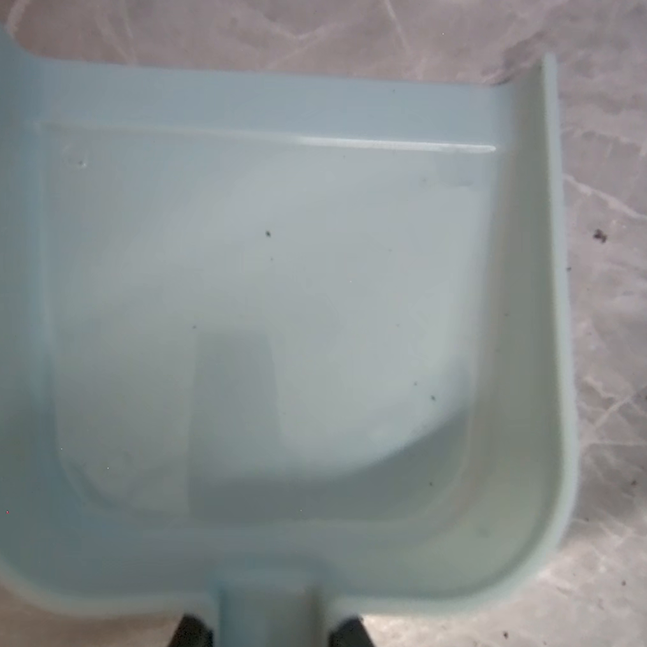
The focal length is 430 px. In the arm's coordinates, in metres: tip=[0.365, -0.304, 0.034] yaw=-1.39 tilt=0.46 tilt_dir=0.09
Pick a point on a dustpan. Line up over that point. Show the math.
Dustpan: at (255, 285)
Going straight down, the gripper lands at: (267, 610)
Offset right in the image ≈ -0.002 m
Offset up in the image ≈ 0.068 m
Image right, in the arm's axes = (cos(yaw), sin(yaw)) = (cos(-1.39), sin(-1.39)) = (0.180, -0.984)
Image up, in the arm's axes = (-sin(yaw), cos(yaw)) = (0.984, 0.180)
Move = offset right × image right + offset up × image up = -0.002 × (0.180, -0.984) + 0.068 × (0.984, 0.180) = (0.067, 0.014) m
Target = tip + move = (0.365, -0.304) + (0.067, 0.014) = (0.432, -0.290) m
Distance to move = √(0.067² + 0.014²) = 0.068 m
Already lined up (within 0.02 m)? 0.068 ≥ 0.02, so no
